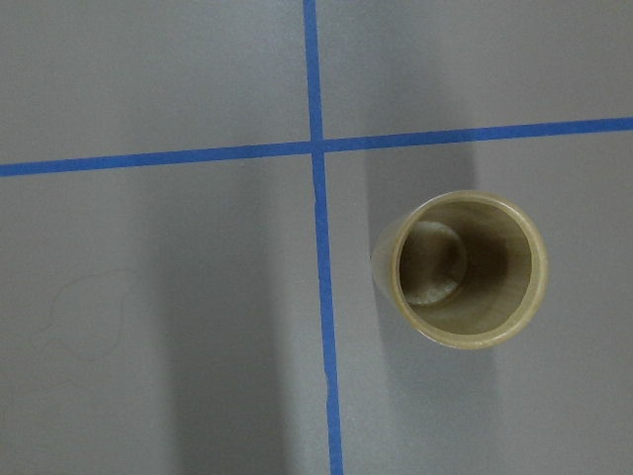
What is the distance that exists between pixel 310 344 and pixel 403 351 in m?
0.074

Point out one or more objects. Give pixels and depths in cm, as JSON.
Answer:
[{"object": "tan cup", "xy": [465, 270], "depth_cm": 35.2}]

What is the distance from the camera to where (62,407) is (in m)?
0.377

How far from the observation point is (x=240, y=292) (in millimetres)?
371

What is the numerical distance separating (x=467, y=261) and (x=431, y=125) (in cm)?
11.2

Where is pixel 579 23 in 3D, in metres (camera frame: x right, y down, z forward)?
(0.207, -0.168, 0.360)

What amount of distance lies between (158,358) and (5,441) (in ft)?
0.490

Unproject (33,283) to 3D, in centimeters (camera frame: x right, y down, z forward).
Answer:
(-23.6, 3.9, 37.9)

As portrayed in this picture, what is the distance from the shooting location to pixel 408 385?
0.364m

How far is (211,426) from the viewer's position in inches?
14.62

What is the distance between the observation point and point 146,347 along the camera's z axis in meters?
0.374

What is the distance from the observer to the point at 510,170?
0.362 metres

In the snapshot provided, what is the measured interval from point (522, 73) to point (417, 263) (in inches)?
6.78

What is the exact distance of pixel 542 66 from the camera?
1.185ft

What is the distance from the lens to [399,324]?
365 millimetres
